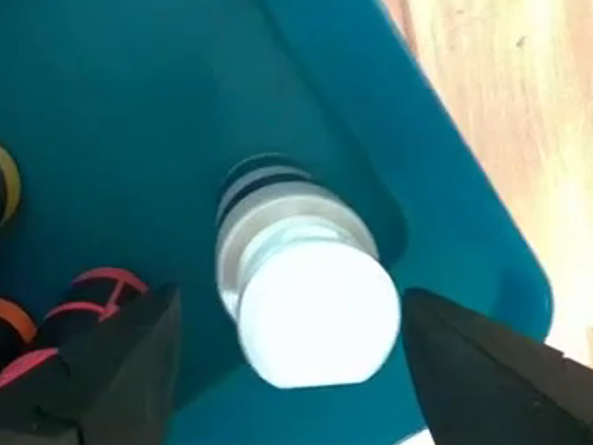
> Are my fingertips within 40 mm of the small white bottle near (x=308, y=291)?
yes
